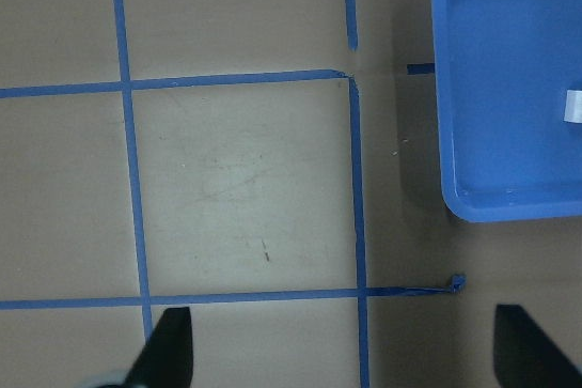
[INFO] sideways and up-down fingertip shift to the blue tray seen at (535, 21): 21.8 centimetres right and 13.1 centimetres up
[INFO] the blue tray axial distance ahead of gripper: 36.4 centimetres
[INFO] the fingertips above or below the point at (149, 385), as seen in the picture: above
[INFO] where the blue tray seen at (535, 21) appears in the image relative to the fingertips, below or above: above
